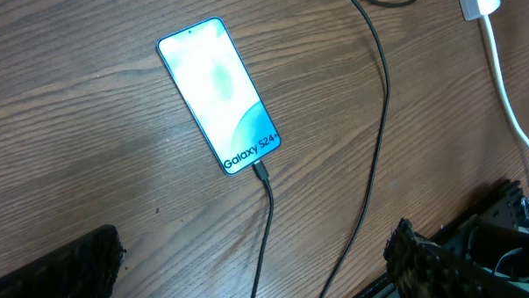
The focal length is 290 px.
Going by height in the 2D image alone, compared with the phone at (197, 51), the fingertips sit lower.
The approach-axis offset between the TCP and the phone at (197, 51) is 0.233 metres.
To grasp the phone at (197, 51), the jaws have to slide left.
